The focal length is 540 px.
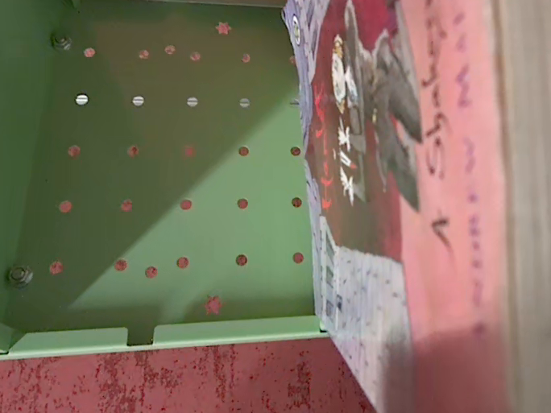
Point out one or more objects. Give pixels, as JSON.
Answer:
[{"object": "red-pink illustrated book", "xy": [420, 90]}]

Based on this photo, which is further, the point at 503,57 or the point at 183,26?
the point at 183,26

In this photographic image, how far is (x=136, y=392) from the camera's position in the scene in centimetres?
62.0

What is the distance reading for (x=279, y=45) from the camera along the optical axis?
34.9 cm

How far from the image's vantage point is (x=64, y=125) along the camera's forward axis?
326 millimetres

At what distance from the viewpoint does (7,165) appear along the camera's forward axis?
29.0 centimetres

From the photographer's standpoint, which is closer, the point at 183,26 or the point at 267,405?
the point at 183,26

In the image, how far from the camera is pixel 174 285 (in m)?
0.30

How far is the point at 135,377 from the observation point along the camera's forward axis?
62.5 centimetres

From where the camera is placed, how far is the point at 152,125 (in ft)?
1.08

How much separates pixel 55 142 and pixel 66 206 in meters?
0.04

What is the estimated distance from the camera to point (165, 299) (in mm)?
297

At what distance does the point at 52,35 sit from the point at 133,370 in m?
0.38

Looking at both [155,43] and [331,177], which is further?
[155,43]

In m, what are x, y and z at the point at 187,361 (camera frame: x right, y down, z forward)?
(-0.086, 0.152, 0.632)

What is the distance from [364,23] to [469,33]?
61 mm

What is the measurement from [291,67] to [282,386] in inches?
15.09

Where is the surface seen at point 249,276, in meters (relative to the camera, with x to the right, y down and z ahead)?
(-0.011, 0.033, 0.302)
